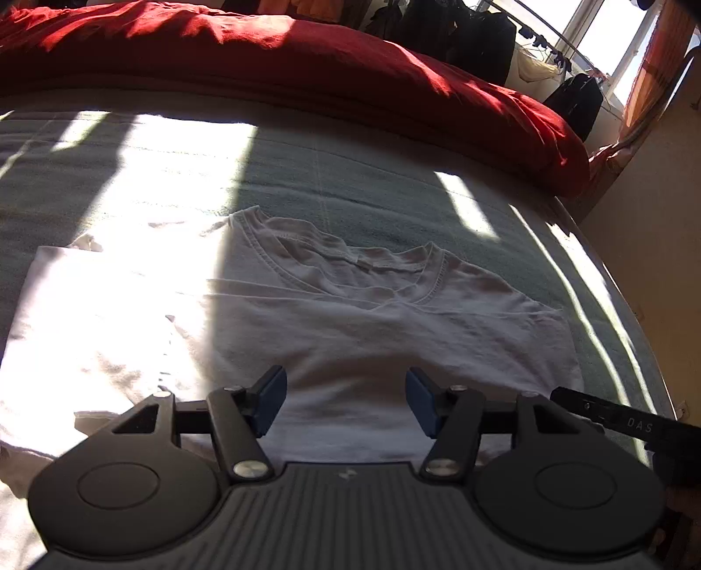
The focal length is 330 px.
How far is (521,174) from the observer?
68.5cm

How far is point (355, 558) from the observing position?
3.6cm

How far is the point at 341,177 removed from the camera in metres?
0.364

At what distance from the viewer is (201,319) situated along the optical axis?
18.4 cm

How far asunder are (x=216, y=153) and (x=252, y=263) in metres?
0.178

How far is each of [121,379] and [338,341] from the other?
0.134 meters

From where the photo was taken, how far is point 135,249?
0.655 feet

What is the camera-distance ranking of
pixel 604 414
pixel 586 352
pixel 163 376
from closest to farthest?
1. pixel 163 376
2. pixel 604 414
3. pixel 586 352

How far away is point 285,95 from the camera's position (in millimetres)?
459

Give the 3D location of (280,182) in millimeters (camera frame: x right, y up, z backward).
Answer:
(-70, 118, -320)

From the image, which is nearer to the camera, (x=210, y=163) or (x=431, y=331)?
(x=431, y=331)

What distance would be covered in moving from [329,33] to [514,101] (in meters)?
0.494

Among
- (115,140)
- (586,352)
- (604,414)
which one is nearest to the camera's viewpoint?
(604,414)

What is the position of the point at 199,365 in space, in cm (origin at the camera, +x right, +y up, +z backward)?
(-8.2, -3.8, -16.5)

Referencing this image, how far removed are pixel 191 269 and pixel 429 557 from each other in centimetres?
21.7

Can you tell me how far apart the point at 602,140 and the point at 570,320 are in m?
1.924

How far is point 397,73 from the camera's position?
485mm

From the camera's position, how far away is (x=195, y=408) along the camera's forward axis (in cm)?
8.8

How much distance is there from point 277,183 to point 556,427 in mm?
317

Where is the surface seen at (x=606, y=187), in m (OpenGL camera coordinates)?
(1.504, 0.628, -1.376)

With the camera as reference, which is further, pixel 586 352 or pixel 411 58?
pixel 411 58

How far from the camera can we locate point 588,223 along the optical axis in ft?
4.925

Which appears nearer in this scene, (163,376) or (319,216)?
(163,376)
